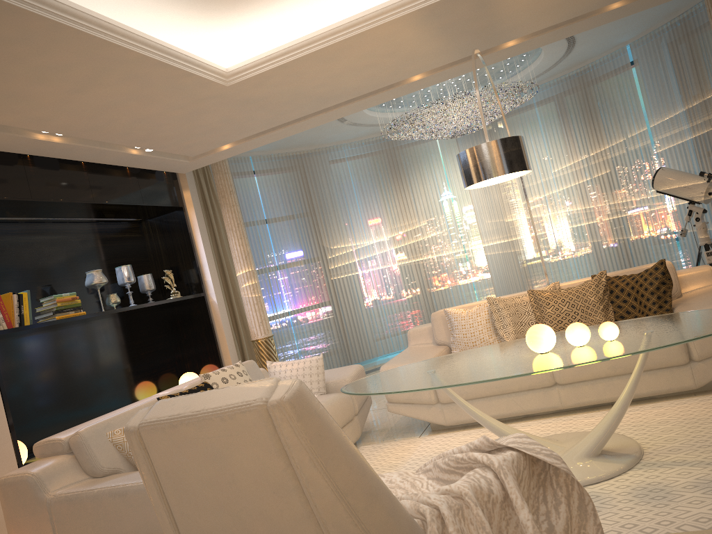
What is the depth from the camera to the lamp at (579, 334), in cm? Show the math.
Edges: (565, 334), (590, 334)
Real size across the line of sight: about 12.4 cm
Size in the image = 590 - 565 = 25 px
Focal length: about 620 px
Distance from the camera = focal length * real size / size in the image = 620 * 12.4 / 25 = 307.5 cm
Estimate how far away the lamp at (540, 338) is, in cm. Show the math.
Edges: (525, 338), (556, 338)
Real size across the line of sight: about 15.1 cm
Size in the image = 556 - 525 = 31 px
Distance from the camera = focal length * real size / size in the image = 620 * 15.1 / 31 = 302.0 cm
